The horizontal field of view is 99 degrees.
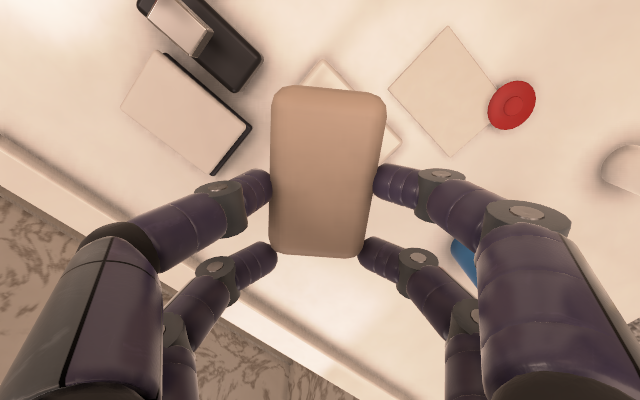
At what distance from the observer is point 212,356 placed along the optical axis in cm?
153.0

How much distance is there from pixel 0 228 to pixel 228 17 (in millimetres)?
1671

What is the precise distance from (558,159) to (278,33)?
44.0 centimetres

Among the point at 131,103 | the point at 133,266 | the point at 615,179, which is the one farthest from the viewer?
the point at 615,179

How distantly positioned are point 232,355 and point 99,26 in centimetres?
172.9

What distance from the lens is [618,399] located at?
1.39 inches

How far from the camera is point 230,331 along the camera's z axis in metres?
1.723

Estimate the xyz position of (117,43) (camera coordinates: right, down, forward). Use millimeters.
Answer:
(-255, -197, 345)

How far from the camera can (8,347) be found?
101.2 centimetres

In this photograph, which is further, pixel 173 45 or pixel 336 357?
pixel 336 357

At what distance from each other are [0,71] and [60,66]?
80 millimetres

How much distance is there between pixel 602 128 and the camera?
0.391m

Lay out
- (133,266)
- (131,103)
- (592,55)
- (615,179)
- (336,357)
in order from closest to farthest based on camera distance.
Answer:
(133,266) → (131,103) → (592,55) → (615,179) → (336,357)

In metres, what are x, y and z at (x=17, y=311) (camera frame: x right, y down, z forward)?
(-1.214, 0.447, 1.098)

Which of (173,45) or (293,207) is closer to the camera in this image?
(293,207)

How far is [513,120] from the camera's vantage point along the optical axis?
14.89 inches

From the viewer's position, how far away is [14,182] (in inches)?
15.44

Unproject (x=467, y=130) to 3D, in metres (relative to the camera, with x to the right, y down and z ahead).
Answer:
(0.209, -0.098, 0.387)

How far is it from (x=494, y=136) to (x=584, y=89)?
0.404 feet

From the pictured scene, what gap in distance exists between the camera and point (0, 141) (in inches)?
14.92

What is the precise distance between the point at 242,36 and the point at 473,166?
0.365 metres

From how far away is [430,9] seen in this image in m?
0.332

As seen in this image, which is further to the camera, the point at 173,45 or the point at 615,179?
the point at 615,179
